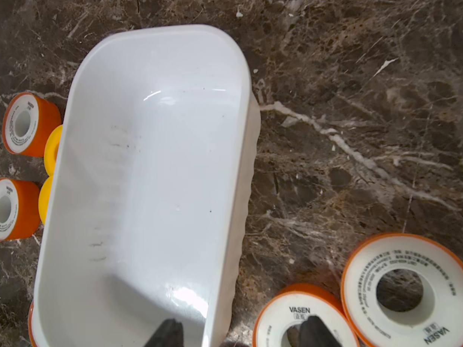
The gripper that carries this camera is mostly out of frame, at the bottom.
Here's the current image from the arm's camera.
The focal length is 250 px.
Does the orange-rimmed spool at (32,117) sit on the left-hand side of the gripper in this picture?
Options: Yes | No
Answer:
Yes
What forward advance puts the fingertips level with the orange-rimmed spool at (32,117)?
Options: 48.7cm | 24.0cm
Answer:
24.0cm
